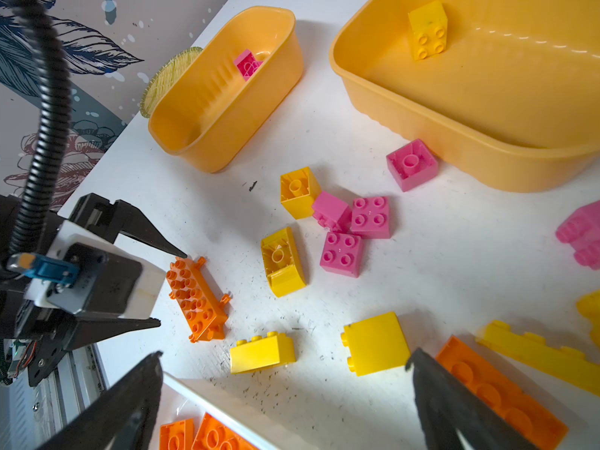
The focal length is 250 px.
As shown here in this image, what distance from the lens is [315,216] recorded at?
245 millimetres

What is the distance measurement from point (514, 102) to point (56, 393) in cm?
61.4

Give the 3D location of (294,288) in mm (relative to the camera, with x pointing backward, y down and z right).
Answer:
(-247, 58, -5)

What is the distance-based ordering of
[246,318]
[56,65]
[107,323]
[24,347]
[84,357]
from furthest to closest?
1. [24,347]
2. [84,357]
3. [246,318]
4. [107,323]
5. [56,65]

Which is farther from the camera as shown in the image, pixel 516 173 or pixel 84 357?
pixel 84 357

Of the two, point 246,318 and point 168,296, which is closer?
point 246,318

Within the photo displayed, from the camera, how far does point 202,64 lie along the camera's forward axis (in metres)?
0.400

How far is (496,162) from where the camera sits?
0.582 ft

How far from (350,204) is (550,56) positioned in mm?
213

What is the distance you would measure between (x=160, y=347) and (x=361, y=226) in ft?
0.867

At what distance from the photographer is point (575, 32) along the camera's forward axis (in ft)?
0.723

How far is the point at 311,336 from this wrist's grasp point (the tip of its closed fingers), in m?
0.143

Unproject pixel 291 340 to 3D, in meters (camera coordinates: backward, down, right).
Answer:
(-0.233, 0.099, -0.008)

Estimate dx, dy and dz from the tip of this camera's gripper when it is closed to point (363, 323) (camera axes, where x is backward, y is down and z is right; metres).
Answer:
(-0.093, 0.019, 0.052)

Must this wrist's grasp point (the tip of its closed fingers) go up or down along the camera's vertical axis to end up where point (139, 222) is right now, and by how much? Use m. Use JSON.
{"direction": "up", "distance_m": 0.051}

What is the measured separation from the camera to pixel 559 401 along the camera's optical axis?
16.0cm

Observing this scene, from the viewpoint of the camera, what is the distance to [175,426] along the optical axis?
23.6 centimetres

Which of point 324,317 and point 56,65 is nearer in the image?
point 56,65

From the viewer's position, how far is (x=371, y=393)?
0.646ft

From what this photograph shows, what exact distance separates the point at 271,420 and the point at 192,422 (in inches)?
3.29

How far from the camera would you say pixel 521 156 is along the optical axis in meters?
0.160

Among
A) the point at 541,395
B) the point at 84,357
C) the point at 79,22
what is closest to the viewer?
the point at 541,395

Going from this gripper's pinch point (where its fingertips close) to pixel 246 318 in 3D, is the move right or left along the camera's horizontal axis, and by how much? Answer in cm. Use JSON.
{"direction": "left", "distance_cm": 5.0}

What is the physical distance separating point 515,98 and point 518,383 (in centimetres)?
21.9

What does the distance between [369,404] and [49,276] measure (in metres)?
0.220

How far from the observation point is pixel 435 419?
8.4cm

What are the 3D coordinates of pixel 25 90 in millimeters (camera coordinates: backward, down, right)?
(-478, -255, -555)
